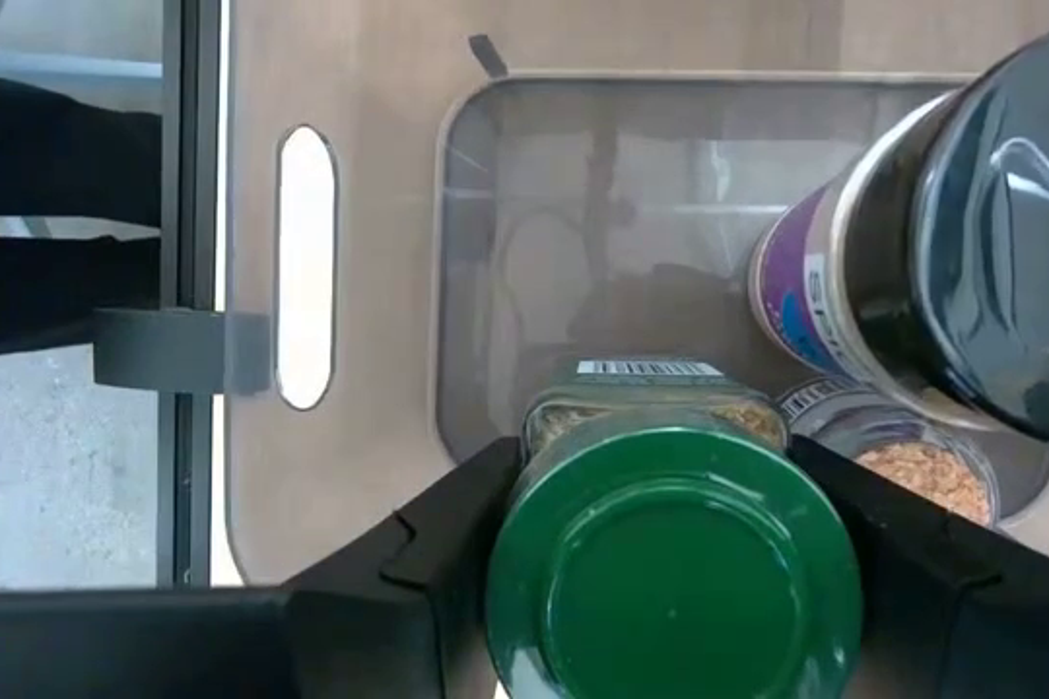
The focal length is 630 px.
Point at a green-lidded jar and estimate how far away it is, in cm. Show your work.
Position in the image: (669, 554)
Edges: (502, 528), (845, 528)
Size in the image = 845 - 502 = 343 px
Physical size ≈ 3.8 cm
Depth = focal length * physical size / size in the image = 630 * 3.8 / 343 = 7.0 cm
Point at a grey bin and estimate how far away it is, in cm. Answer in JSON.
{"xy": [541, 232], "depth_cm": 18.2}
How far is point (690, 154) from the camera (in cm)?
17.4
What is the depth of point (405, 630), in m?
0.052
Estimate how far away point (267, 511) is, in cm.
20.4
